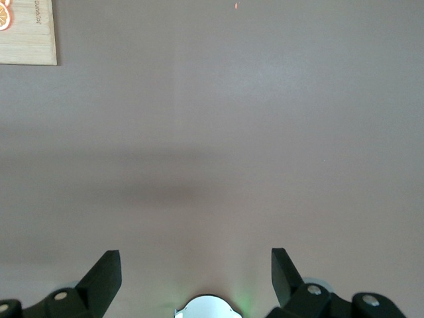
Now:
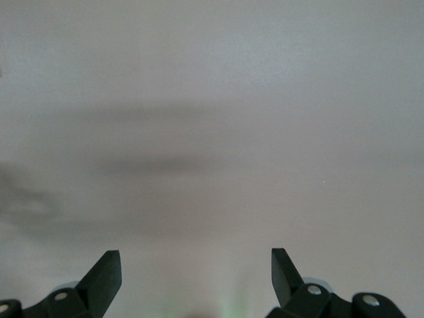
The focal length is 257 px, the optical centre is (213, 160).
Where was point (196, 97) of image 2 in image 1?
[218, 84]
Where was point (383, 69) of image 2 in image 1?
[371, 65]
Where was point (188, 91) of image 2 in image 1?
[212, 79]
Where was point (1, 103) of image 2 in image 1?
[59, 85]
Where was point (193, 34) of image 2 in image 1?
[218, 34]
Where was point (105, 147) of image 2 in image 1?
[140, 125]
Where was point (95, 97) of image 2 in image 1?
[136, 82]
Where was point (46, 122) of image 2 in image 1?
[93, 102]
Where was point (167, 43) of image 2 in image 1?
[197, 40]
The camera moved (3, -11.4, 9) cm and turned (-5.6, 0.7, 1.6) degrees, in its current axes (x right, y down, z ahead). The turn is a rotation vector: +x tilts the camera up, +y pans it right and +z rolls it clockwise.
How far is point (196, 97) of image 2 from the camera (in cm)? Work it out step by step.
Same point in image 1: (218, 84)
Lens distortion: small
Corrected for the turn = (218, 84) rotated by (5.6, -0.7, -1.6) degrees = (212, 56)
Shift in y = 56 − 97 = -41 px
Pixels from centre = 56 − 160 = -104 px
Depth = (focal length × move down − pixels from centre × move ahead) / shift = (257 × (-11.4) − (-104) × 9) / (-41) = (-2929.8 − (-936)) / (-41) = -1993.8 / (-41) = 48.6 cm
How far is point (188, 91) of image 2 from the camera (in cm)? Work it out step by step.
Same point in image 1: (212, 79)
Lens distortion: small
Corrected for the turn = (212, 79) rotated by (5.6, -0.7, -1.6) degrees = (206, 51)
Shift in y = 51 − 91 = -40 px
Pixels from centre = 51 − 160 = -109 px
Depth = (focal length × move down − pixels from centre × move ahead) / shift = (257 × (-11.4) − (-109) × 9) / (-40) = (-2929.8 − (-981)) / (-40) = -1948.8 / (-40) = 48.7 cm
